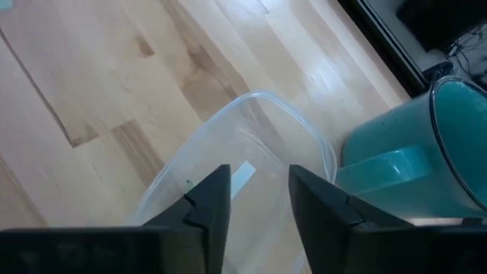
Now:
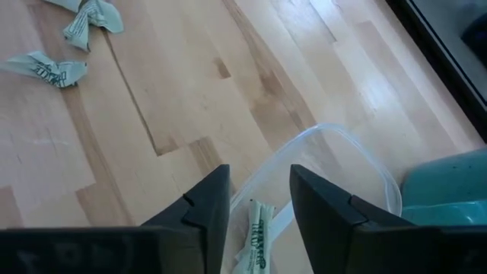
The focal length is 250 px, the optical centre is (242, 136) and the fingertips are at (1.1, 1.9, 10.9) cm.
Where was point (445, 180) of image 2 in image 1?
[377, 136]
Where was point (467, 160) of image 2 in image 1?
[395, 114]
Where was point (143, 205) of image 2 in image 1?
[59, 205]
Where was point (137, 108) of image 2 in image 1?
[41, 96]
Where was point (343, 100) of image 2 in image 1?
[280, 72]
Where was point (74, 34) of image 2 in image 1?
out of view
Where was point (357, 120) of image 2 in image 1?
[294, 90]
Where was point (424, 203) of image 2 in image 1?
[360, 161]
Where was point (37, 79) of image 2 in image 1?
out of view
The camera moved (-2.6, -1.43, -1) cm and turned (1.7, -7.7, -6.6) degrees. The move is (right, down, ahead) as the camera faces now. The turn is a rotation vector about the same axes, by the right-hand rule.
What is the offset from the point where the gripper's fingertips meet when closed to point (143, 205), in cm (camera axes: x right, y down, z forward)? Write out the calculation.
In image 1: (59, 205)
Lens distortion: small
With the camera's turn undone = (59, 205) rotated by (-1.7, 7.7, 6.6) degrees = (99, 189)
Shift in x = 99 − 143 = -44 px
Pixels from centre = 99 − 242 = -143 px
Depth = (focal length × move right − pixels from centre × move ahead) ÷ shift = (250 × (-2.6) − (-143) × (-1)) ÷ (-44) = (-650 − 143) ÷ (-44) = -793 ÷ (-44) = 18.0 cm
Right of the camera ≈ -7.2 cm
Down from the camera ≈ 5.1 cm
From the fingertips = (right, down, depth) − fingertips = (-7.2, 5.1, 18.0) − (1.1, 1.9, 10.9) = (-8.3, 3.2, 7.1) cm
If I closed now, would that point be between the fingertips? no
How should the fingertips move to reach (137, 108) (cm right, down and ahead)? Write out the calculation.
In image 1: (41, 96)
Lens distortion: small
With the camera's turn undone = (41, 96) rotated by (-1.7, 7.7, 6.6) degrees = (97, 88)
Shift in x = 97 − 137 = -40 px
Pixels from centre = 97 − 242 = -145 px
Depth = (focal length × move right − pixels from centre × move ahead) ÷ shift = (250 × (-2.6) − (-145) × (-1)) ÷ (-40) = (-650 − 145) ÷ (-40) = -795 ÷ (-40) = 19.9 cm
Right of the camera = (x − centre x) × depth ÷ focal length = (137 − 242) × 19.9 ÷ 250 = -8.4 cm
Down from the camera = (y − centre y) × depth ÷ focal length = (108 − 136) × 19.9 ÷ 250 = -2.2 cm
From the fingertips = (right, down, depth) − fingertips = (-8.4, -2.2, 19.9) − (1.1, 1.9, 10.9) = (-9.5, -4.1, 9.0) cm
If I closed now, would that point be between the fingertips? no
